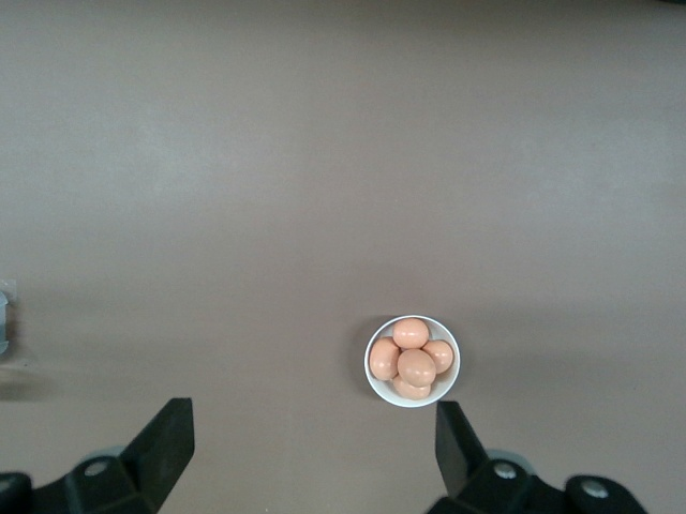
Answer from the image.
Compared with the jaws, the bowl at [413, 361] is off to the right.
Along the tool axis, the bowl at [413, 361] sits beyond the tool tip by 32.5 centimetres.
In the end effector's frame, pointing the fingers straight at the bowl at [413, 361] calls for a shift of 9.5 centimetres to the right and 10.2 centimetres down.
